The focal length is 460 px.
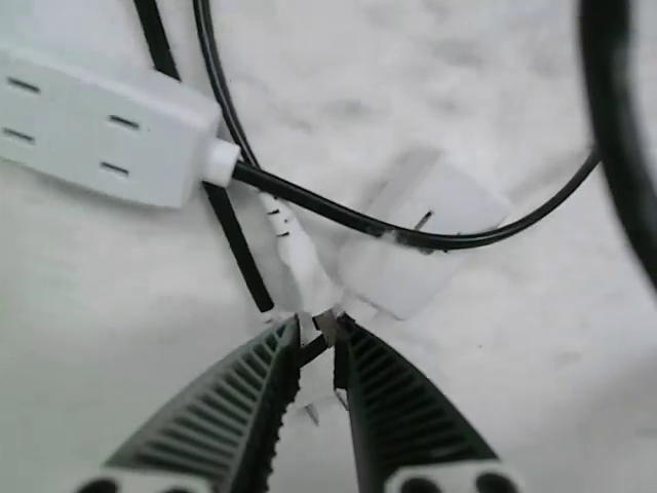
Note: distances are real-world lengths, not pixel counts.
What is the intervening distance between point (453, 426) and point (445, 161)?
0.076m

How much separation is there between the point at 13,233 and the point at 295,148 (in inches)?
3.84

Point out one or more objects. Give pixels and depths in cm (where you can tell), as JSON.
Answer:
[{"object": "slim white plug", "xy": [293, 252], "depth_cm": 14.3}, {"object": "black cord", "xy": [339, 211]}, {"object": "flat white plug", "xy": [426, 257], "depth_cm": 14.5}]

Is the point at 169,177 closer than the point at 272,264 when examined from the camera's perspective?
Yes

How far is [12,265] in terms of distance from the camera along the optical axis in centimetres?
15.8

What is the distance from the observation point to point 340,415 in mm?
200

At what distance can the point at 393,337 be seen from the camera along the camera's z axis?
0.610 feet

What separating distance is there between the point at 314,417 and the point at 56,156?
0.139 meters

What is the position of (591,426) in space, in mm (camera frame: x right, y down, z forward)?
(125, 85, 221)

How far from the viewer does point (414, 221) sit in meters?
0.141

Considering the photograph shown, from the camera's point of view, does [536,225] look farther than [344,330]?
Yes

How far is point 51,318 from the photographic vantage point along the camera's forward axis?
6.60 inches

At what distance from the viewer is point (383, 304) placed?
0.149m

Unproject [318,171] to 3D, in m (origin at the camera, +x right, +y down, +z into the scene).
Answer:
(-0.003, -0.026, 0.158)

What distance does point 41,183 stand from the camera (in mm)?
148

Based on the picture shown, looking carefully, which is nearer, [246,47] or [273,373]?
[273,373]

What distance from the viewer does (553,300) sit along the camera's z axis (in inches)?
7.56

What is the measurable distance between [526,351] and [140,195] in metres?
0.164
